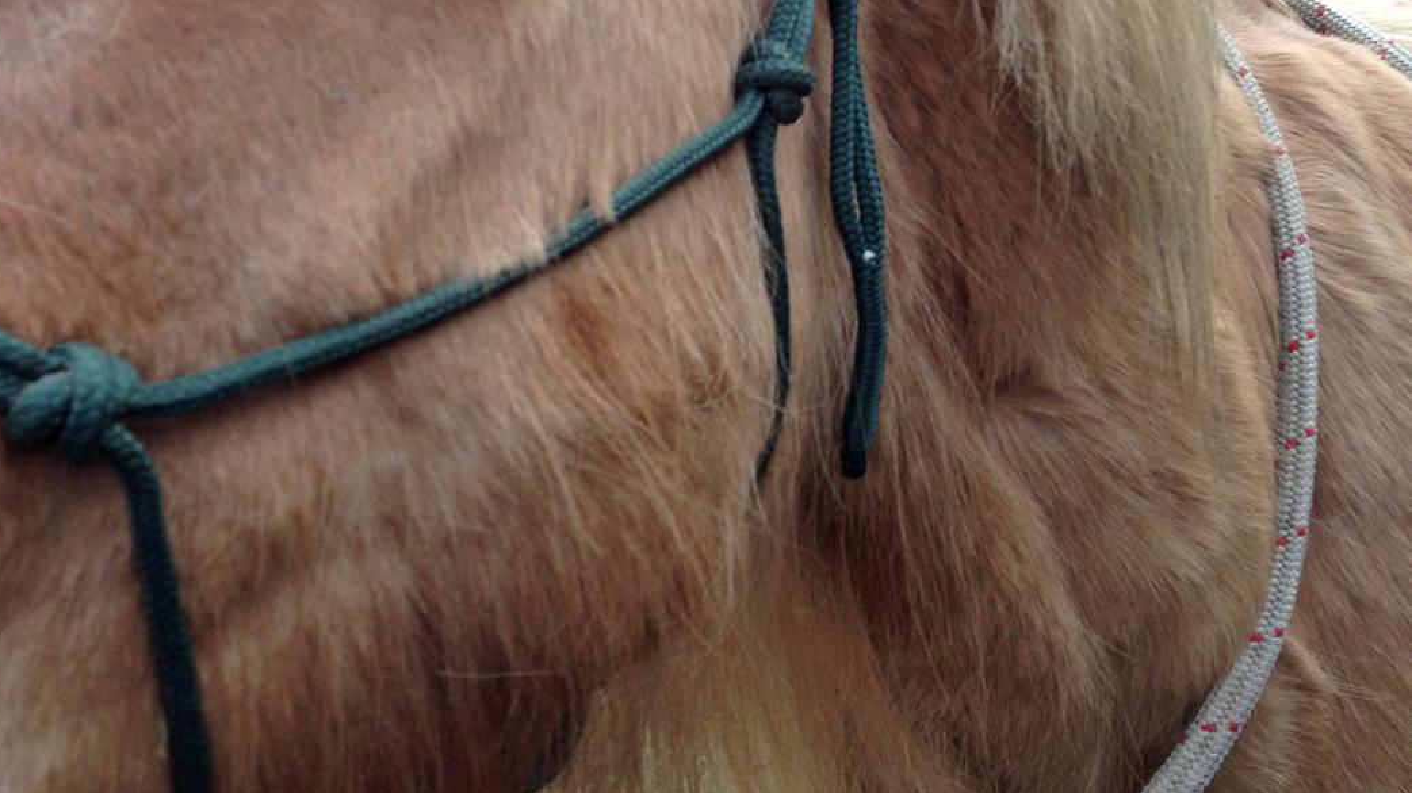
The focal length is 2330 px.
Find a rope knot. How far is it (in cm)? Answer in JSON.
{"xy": [72, 401], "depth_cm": 43.3}
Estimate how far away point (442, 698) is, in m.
0.489
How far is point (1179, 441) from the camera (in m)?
0.576
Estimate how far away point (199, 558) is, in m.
0.453
